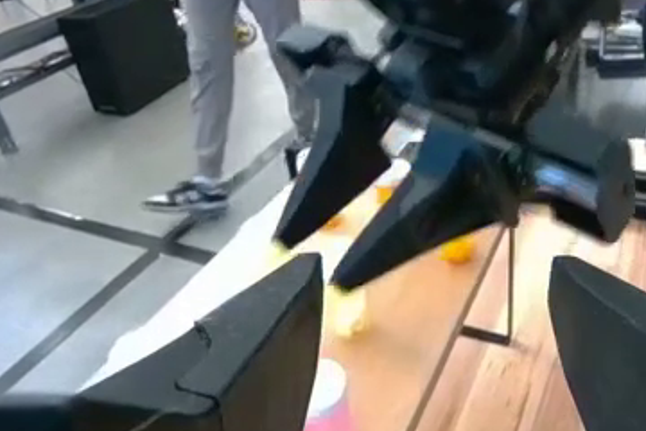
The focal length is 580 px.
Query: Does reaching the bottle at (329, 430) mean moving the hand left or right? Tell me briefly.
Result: Left, I think.
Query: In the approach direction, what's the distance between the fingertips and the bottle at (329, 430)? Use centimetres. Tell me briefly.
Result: 11.0 centimetres along the approach axis.
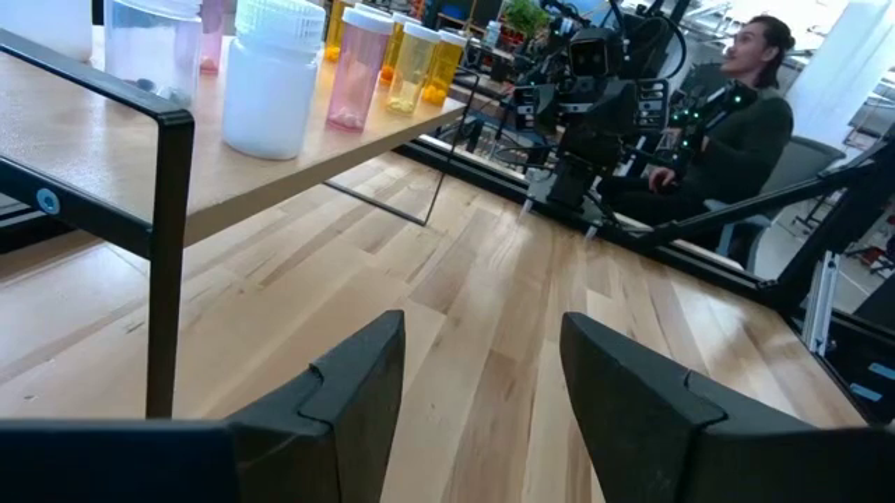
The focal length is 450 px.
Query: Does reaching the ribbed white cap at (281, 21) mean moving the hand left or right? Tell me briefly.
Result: Left, I think.
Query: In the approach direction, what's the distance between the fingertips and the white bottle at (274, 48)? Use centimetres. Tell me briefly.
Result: 8.5 centimetres along the approach axis.
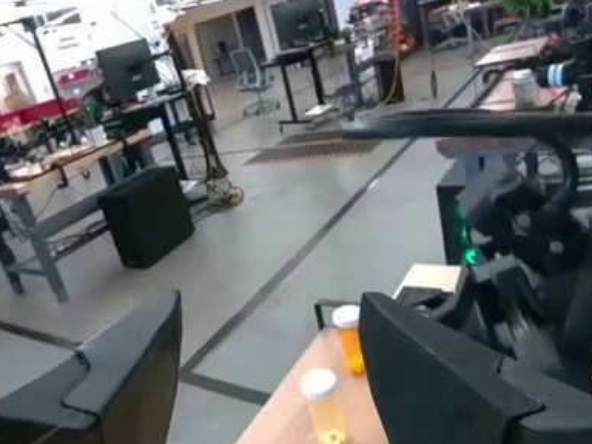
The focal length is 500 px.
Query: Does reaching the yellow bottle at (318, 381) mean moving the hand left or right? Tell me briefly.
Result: Right, I think.
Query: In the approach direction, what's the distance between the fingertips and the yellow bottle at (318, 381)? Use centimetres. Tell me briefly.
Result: 21.9 centimetres along the approach axis.
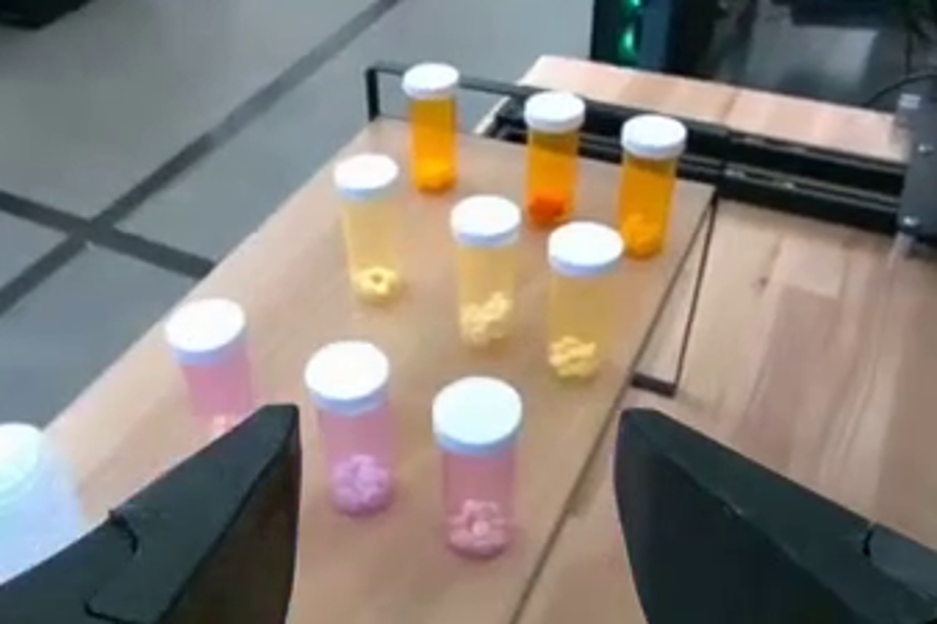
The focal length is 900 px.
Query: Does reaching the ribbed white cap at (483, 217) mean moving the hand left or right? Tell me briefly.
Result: Right, I think.
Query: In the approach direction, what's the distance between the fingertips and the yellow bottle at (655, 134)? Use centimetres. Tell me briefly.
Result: 28.9 centimetres along the approach axis.
